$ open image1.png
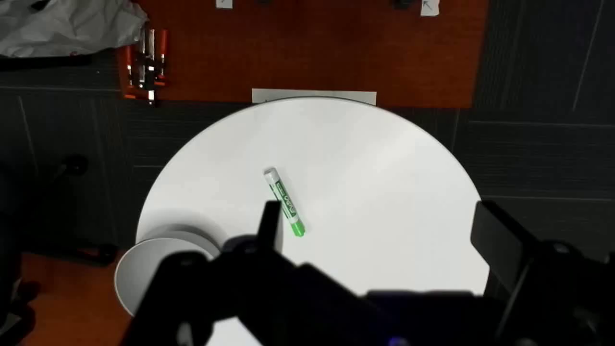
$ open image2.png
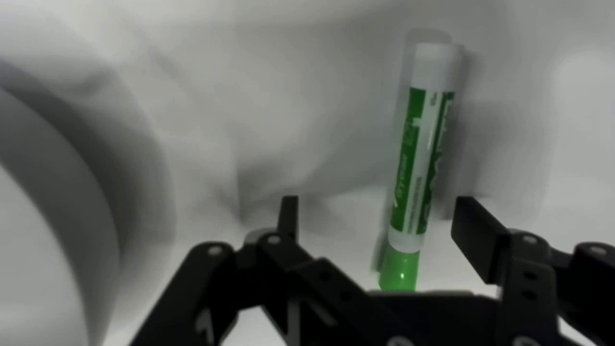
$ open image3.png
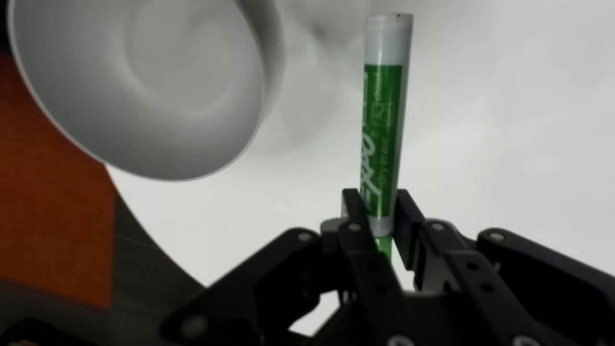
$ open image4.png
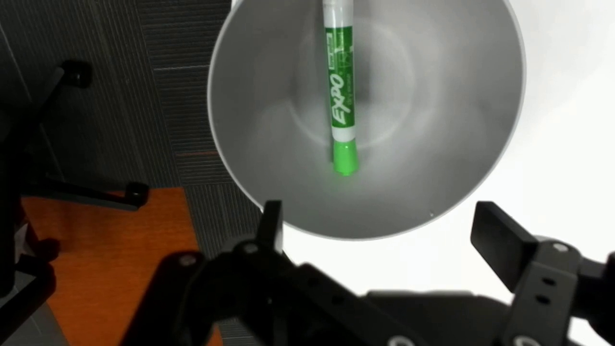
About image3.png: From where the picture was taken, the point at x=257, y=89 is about 272 mm away.
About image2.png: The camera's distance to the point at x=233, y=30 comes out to 143 mm.
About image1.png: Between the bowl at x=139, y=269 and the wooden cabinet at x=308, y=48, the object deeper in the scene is the wooden cabinet.
